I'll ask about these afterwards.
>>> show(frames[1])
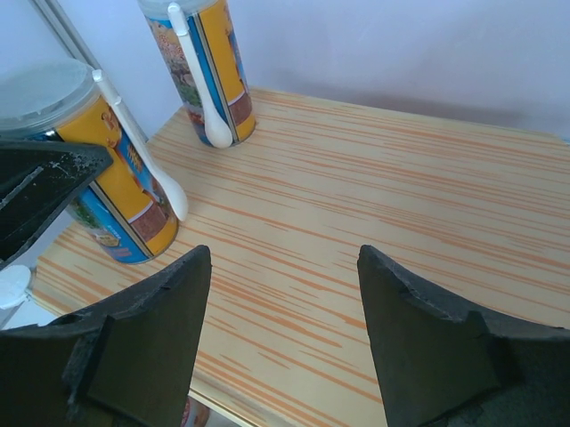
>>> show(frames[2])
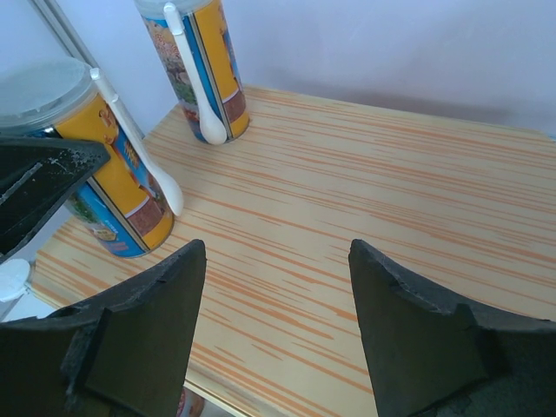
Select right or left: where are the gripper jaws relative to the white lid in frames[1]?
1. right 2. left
1. right
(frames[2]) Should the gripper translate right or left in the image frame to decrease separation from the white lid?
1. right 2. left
2. left
